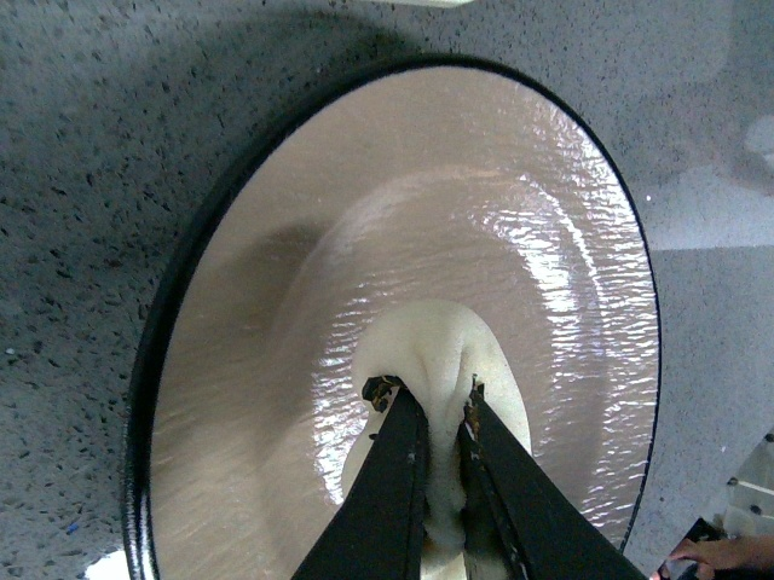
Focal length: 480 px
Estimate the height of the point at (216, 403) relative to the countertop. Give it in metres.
0.033 meters

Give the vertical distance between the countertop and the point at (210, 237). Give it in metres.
0.045 meters

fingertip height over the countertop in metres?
0.069 meters

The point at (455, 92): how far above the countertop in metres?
0.045 meters

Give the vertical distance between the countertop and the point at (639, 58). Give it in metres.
0.000 meters

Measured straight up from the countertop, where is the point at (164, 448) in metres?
0.039 meters

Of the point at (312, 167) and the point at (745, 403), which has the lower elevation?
The point at (745, 403)

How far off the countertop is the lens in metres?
0.144 meters

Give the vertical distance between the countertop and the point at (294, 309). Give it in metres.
0.022 meters

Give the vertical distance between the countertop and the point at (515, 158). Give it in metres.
0.037 meters

